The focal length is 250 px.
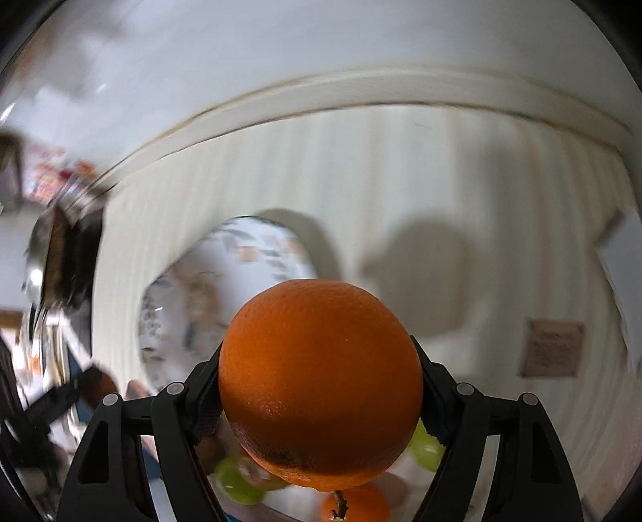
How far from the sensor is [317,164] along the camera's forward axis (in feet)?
0.74

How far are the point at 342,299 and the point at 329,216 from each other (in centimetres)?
13.8

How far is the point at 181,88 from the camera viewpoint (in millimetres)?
199

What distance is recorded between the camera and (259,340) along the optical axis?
0.08m

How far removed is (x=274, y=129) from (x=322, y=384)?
278 mm

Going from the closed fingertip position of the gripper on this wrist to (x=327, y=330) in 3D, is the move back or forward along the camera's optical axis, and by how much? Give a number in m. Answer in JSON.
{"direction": "back", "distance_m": 0.050}

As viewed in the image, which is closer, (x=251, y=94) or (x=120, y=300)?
(x=251, y=94)

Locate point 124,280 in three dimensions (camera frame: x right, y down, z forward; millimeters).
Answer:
(-351, 13, 348)

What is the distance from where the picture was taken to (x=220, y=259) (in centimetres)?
23.9

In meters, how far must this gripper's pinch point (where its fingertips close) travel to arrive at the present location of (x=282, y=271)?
0.10

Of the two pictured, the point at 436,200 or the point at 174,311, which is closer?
the point at 436,200

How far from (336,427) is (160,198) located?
407 mm

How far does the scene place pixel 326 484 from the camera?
0.07 m

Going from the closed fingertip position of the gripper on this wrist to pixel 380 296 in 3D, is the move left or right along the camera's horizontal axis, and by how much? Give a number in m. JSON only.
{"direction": "right", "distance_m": 0.046}

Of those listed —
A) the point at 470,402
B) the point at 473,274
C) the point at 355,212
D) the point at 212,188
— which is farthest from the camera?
the point at 212,188

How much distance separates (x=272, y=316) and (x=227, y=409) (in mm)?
40

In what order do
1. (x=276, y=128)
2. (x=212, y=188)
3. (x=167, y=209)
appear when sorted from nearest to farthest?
(x=276, y=128), (x=212, y=188), (x=167, y=209)

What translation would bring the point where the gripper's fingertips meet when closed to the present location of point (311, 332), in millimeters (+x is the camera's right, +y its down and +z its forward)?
(-4, -17, -51)

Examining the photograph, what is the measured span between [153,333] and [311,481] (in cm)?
29.8

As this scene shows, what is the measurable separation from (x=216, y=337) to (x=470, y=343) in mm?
232

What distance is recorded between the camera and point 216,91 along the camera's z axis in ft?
0.71

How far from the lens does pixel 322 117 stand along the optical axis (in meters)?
0.23

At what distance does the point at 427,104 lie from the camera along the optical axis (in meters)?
0.19

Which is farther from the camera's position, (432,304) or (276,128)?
(276,128)

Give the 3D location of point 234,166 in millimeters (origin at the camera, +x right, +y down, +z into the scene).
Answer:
(-103, -129, 269)

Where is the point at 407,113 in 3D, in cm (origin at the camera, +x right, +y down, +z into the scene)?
(8.6, -15.6, 19.6)

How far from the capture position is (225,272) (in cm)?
23.7
